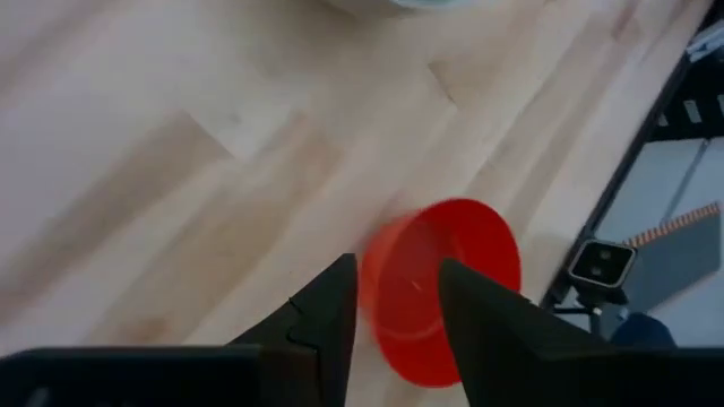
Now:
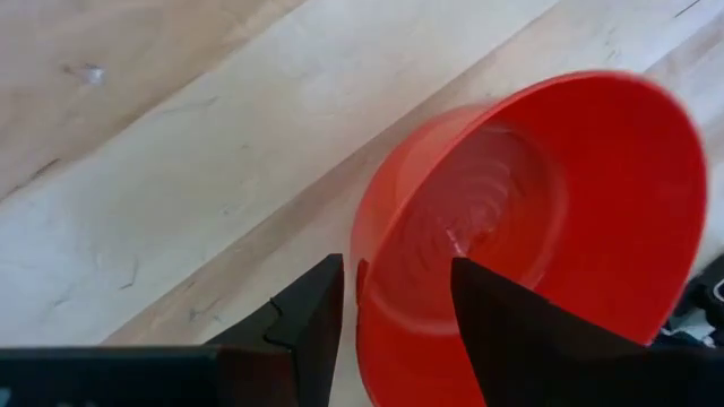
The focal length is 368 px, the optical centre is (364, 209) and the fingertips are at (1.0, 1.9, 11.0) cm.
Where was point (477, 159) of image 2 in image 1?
[414, 243]
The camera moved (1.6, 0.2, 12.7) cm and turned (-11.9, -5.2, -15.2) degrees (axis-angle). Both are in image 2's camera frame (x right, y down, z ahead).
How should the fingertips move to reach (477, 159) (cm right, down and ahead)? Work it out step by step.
In image 1: (414, 243)
Lens distortion: small
With the camera's turn undone = (414, 243) rotated by (11.9, 5.2, 15.2) degrees = (447, 184)
Shift in x = 447 − 477 = -30 px
Pixels from centre = 447 − 364 = 83 px
Depth = (focal length × move right − pixels from centre × move ahead) / shift = (368 × 1.6 − 83 × 12.7) / (-30) = (588.8 − 1054.1) / (-30) = -465.3 / (-30) = 15.5 cm
Right of the camera = (x − centre x) × depth / focal length = (477 − 364) × 15.5 / 368 = 4.8 cm
Down from the camera = (y − centre y) × depth / focal length = (159 − 209) × 15.5 / 368 = -2.1 cm
From the fingertips = (right, down, depth) − fingertips = (4.8, -2.1, 15.5) − (1.0, 1.9, 11.0) = (3.8, -4.0, 4.5) cm
Between the fingers? no
